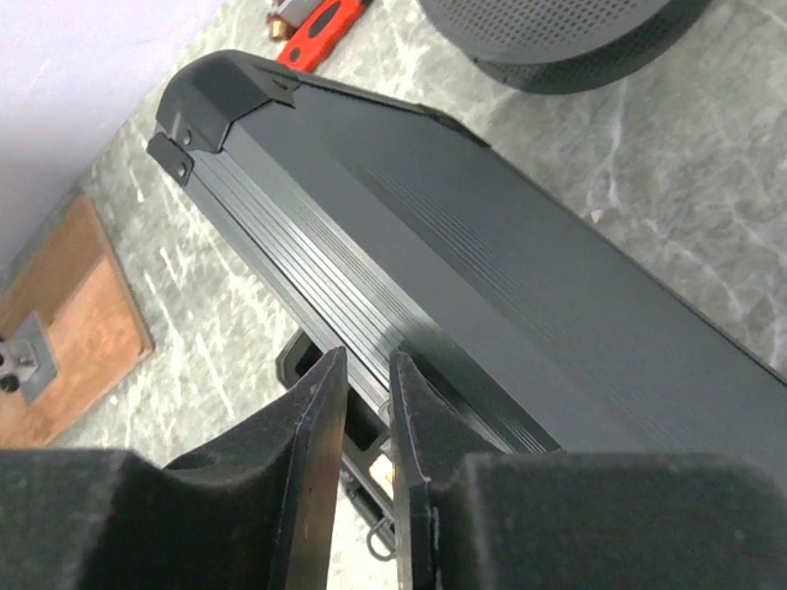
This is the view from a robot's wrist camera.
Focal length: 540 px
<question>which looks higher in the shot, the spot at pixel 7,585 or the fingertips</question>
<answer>the fingertips</answer>
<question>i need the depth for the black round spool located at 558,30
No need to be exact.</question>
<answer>roughly 32 cm</answer>
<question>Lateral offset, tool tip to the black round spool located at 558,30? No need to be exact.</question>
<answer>right: 11 cm</answer>
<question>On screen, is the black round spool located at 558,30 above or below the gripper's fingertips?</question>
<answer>above</answer>
